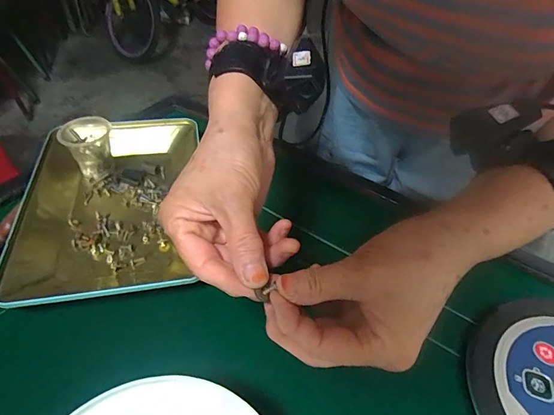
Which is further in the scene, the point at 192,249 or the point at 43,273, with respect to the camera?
the point at 43,273

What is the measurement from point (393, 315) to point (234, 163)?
0.136 meters

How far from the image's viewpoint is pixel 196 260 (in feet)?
0.815

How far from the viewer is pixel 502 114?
273 millimetres

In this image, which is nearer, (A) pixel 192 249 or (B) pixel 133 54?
(A) pixel 192 249

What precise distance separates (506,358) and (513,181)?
0.172 metres

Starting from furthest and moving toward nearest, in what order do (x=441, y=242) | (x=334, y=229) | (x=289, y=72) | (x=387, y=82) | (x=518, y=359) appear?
(x=334, y=229)
(x=387, y=82)
(x=518, y=359)
(x=289, y=72)
(x=441, y=242)

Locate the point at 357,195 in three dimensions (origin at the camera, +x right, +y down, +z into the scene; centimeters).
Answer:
(12.2, -1.8, 56.3)

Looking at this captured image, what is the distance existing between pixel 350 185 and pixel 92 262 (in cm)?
36.6

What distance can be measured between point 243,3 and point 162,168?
0.894ft

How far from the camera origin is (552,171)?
0.811 ft

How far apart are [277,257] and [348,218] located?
1.033ft

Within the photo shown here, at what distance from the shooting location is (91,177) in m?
0.519

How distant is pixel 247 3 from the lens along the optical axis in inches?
13.31

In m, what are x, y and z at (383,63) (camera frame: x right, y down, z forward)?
(0.124, -0.167, 0.433)

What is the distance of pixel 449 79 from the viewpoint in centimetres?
41.0

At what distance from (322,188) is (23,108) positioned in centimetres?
210.0

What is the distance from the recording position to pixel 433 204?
54.9 cm

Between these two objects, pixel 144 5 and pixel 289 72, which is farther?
pixel 144 5

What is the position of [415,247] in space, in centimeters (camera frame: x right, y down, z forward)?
(8.2, 2.4, 22.0)

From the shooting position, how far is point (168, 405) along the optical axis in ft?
0.926

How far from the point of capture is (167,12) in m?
2.490

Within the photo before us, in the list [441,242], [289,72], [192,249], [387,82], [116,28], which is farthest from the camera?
[116,28]
